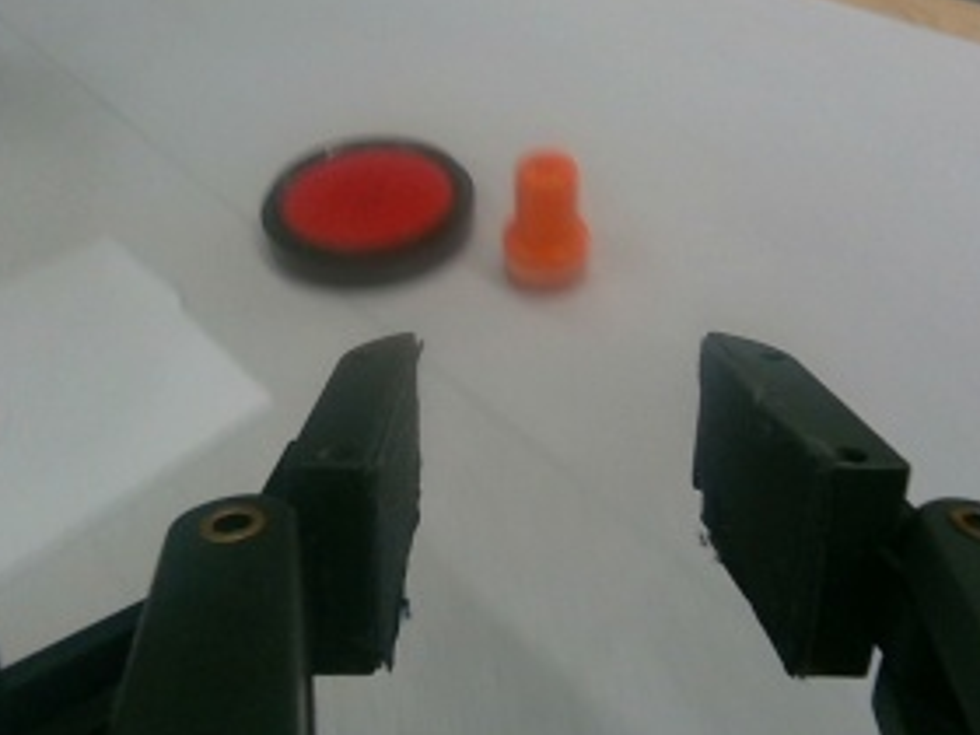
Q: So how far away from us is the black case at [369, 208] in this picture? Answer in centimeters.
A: It's roughly 24.1cm from the lens.
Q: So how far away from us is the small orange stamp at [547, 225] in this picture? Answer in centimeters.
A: It's roughly 21.8cm from the lens.
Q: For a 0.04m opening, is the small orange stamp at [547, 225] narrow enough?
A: Yes.
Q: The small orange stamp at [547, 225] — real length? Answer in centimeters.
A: It measures roughly 4.1cm.
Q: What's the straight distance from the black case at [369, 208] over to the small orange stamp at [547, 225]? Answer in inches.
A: About 2.4in apart.
